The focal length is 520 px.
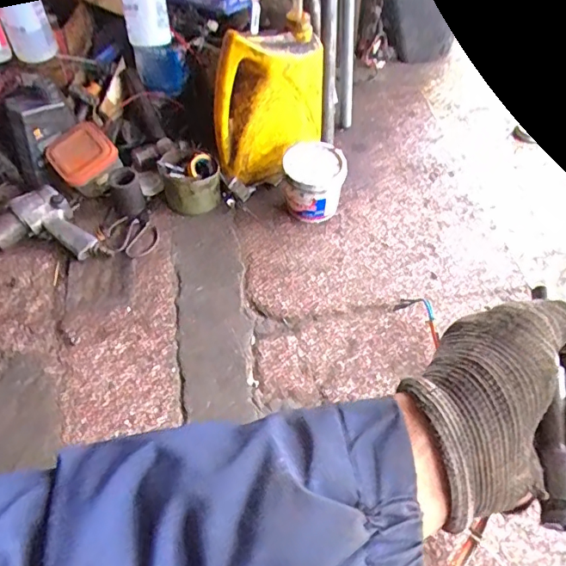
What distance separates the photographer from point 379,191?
1.14 metres

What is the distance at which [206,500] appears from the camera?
0.18m

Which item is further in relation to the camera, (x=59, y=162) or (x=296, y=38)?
(x=59, y=162)

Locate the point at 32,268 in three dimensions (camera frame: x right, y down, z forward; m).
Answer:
(-0.467, -0.026, 0.978)

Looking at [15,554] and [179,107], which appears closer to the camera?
[15,554]

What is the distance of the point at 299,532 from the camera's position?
180mm

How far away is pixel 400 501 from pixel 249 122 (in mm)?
925

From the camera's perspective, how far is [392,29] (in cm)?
143.4

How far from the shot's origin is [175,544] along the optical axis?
7.08 inches

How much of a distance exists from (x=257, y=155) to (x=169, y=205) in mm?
207

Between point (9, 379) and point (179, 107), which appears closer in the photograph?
point (9, 379)

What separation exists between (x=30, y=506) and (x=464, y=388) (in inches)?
6.88

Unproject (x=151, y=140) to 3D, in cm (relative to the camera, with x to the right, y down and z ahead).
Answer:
(-29.1, -31.7, 115.8)

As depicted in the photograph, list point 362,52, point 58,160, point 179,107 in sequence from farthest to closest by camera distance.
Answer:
point 362,52
point 179,107
point 58,160

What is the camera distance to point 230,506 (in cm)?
18.5

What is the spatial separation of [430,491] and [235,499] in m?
0.08

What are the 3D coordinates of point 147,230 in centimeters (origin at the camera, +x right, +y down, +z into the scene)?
(-26.9, -10.3, 103.4)

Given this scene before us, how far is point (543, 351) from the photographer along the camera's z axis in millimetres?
220

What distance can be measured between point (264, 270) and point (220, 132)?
11.91 inches

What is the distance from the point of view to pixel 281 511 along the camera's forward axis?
7.21 inches

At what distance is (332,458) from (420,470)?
4.0 centimetres

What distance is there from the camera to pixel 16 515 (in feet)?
0.61

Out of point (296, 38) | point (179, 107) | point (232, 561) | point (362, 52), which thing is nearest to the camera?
point (232, 561)
